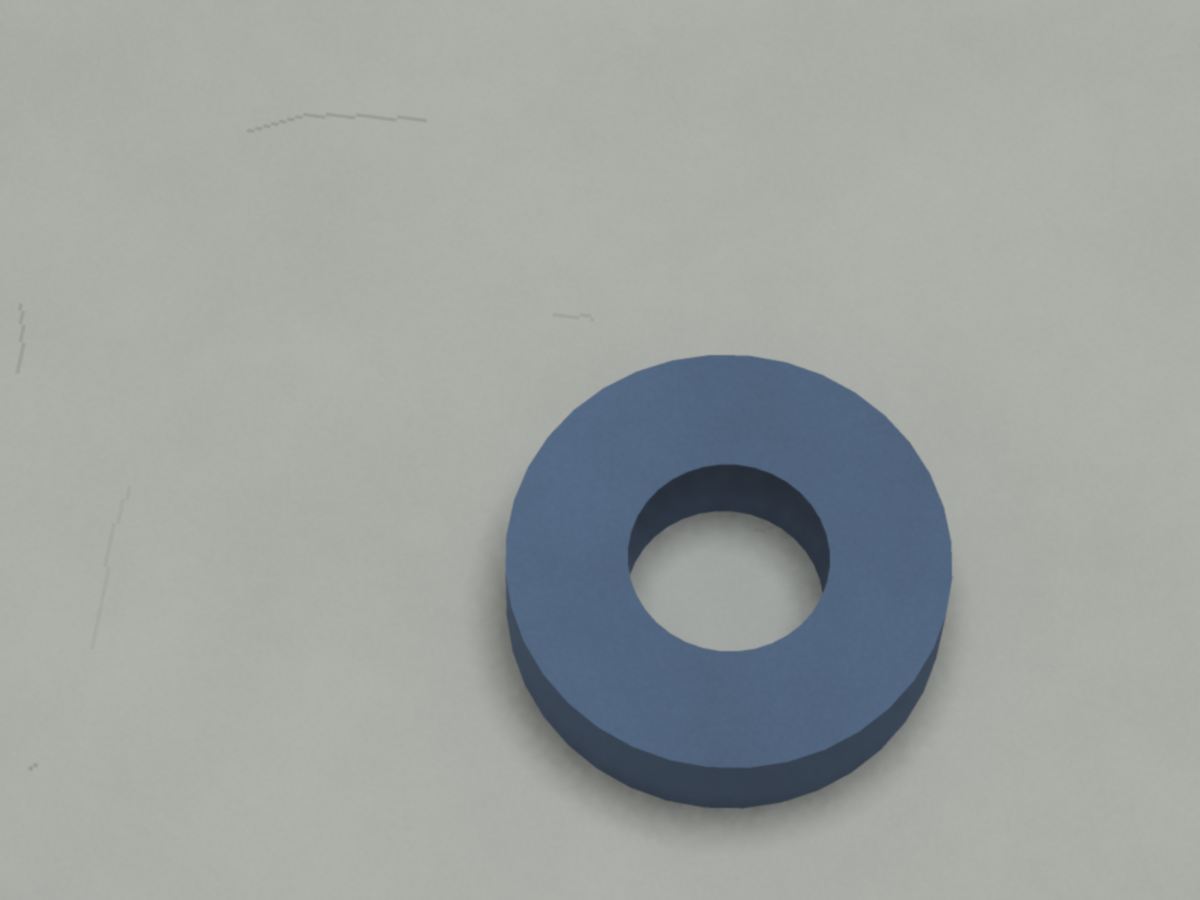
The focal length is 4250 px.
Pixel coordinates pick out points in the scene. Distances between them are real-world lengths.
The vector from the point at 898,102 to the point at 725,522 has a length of 8.4 cm.
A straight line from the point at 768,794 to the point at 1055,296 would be 10.3 cm long.
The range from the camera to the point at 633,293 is 71.2 cm.
